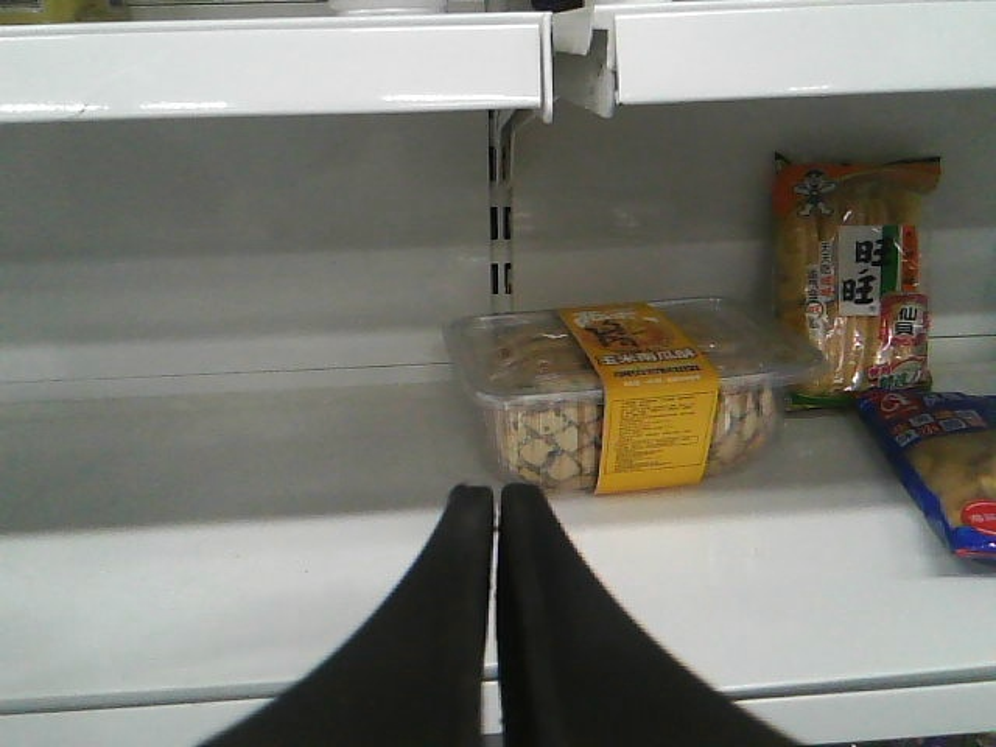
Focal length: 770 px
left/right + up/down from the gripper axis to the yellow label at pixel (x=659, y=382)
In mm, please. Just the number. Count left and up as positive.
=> -102, -121
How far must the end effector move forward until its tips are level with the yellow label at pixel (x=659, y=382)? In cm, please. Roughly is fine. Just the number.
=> 34
